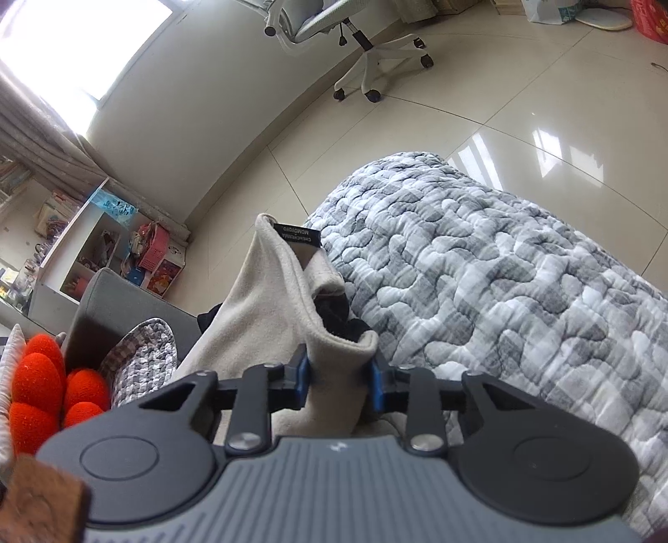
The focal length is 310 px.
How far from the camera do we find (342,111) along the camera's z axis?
137.9cm

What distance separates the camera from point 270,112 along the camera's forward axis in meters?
1.72

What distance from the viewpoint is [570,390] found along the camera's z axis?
9.5 centimetres

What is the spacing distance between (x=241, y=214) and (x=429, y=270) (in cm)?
149.3

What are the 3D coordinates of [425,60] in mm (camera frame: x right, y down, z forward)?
(397, -959, 1090)

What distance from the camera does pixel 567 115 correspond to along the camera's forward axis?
0.57 metres

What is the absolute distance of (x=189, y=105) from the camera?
59.64 inches

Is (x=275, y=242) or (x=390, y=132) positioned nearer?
(x=275, y=242)

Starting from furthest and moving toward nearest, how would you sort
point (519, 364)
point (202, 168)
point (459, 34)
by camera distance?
point (202, 168) > point (459, 34) > point (519, 364)

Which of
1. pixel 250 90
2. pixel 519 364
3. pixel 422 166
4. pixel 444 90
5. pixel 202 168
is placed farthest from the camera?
pixel 202 168

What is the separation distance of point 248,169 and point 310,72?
0.74 m

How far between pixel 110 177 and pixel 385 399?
2.17 m

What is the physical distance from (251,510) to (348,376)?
3.25 inches

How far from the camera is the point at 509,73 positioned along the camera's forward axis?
2.552 feet

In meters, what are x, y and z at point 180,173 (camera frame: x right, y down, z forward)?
(-0.999, -0.667, 1.741)

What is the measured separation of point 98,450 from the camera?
43 millimetres

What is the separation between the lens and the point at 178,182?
1.77m

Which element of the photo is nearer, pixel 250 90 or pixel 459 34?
pixel 459 34

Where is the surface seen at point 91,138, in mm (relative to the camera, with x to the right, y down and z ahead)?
(-1544, -877, 1361)

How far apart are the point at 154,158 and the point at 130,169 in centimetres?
18.6

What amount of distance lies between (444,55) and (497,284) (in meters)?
1.45

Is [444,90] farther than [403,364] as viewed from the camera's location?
Yes

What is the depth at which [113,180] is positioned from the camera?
4.936 ft
